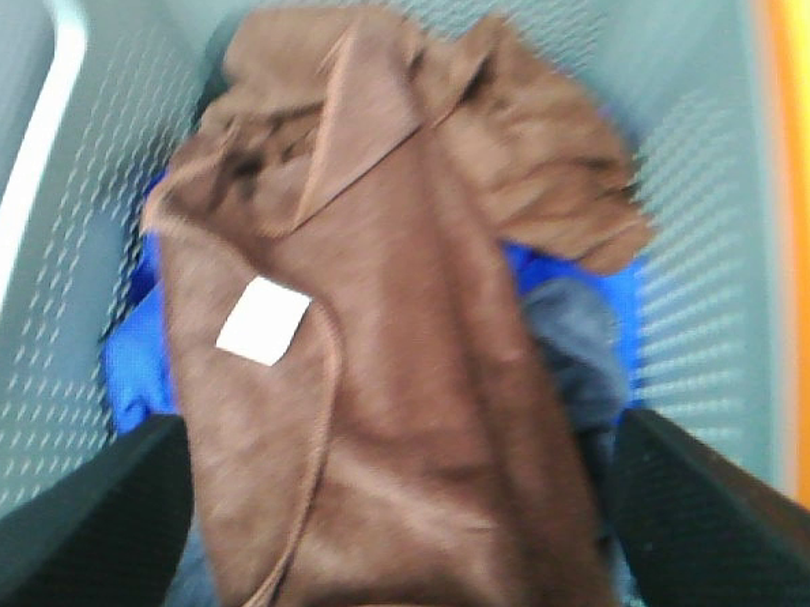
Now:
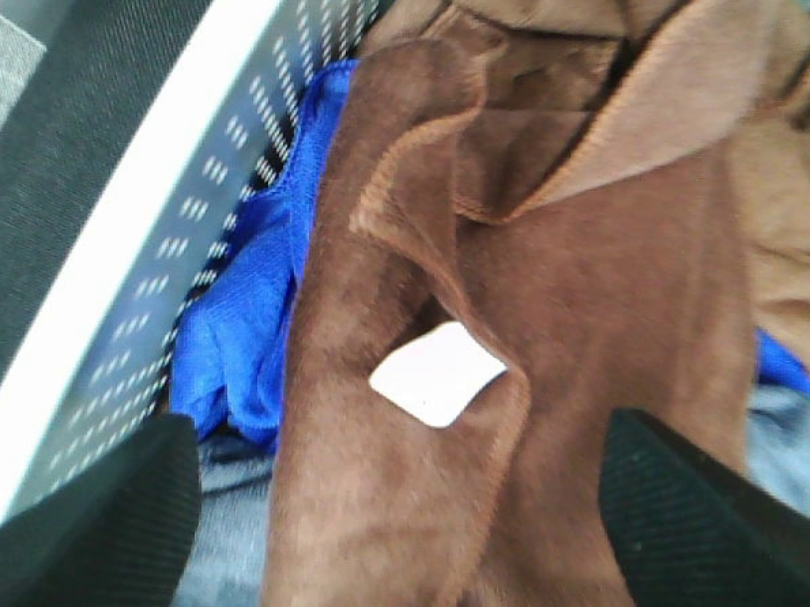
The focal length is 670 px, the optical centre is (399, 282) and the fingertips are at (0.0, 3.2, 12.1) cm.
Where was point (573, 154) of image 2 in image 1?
[313, 171]
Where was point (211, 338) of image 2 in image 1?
[124, 361]
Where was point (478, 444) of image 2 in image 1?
[314, 367]
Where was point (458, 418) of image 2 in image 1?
[288, 352]
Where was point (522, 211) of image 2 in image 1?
[301, 218]
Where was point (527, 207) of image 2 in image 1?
[303, 215]
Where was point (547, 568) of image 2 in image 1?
[385, 433]
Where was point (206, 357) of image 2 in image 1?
[125, 375]
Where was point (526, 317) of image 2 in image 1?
[322, 277]
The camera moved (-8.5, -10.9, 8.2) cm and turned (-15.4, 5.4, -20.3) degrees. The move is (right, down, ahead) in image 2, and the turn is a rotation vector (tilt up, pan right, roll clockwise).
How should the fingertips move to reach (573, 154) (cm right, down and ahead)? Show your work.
Match in image 1: (313, 171)
Lens distortion: small
Without the rotation = (313, 171) rotated by (15.4, -5.4, 20.3) degrees = (321, -66)
Parallax in x = 321 - 573 = -252 px
Pixels from centre = 321 - 399 = -78 px
Depth = (focal length * move right - pixels from centre * move ahead) / parallax = (670 * (-8.5) - (-78) * 8.2) / (-252) = (-5695 - (-639.6)) / (-252) = -5055.4 / (-252) = 20.1 cm
Right of the camera = (x - centre x) * depth / focal length = (573 - 399) * 20.1 / 670 = 5.2 cm
Down from the camera = (y - centre y) * depth / focal length = (154 - 282) * 20.1 / 670 = -3.8 cm
From the fingertips = (right, down, depth) - fingertips = (5.2, -3.8, 20.1) - (0.0, 3.2, 12.1) = (5.2, -7.0, 8.0) cm
Is that point where the fingertips would close? no
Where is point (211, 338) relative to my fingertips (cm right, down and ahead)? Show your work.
Match in image 1: (124, 361)
Lens distortion: small
Without the rotation = (124, 361) rotated by (15.4, -5.4, 20.3) degrees = (62, 63)
Parallax in y = 63 - 338 = -275 px
Pixels from centre = 63 - 282 = -219 px
Depth = (focal length * move down - pixels from centre * move ahead) / parallax = (670 * (-10.9) - (-219) * 8.2) / (-275) = (-7303 - (-1795.8)) / (-275) = -5507.2 / (-275) = 20.0 cm
Right of the camera = (x - centre x) * depth / focal length = (211 - 399) * 20.0 / 670 = -5.6 cm
Down from the camera = (y - centre y) * depth / focal length = (338 - 282) * 20.0 / 670 = 1.7 cm
From the fingertips = (right, down, depth) - fingertips = (-5.6, 1.7, 20.0) - (0.0, 3.2, 12.1) = (-5.6, -1.5, 7.9) cm
Is that point where the fingertips would close? no
